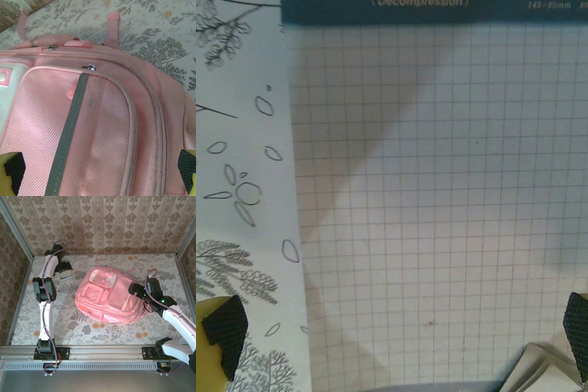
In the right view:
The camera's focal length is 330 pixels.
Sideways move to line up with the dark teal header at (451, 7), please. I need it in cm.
1.4 centimetres to the right

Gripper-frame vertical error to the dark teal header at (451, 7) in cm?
7.9 centimetres up

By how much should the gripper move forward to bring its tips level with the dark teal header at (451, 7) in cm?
4.2 centimetres

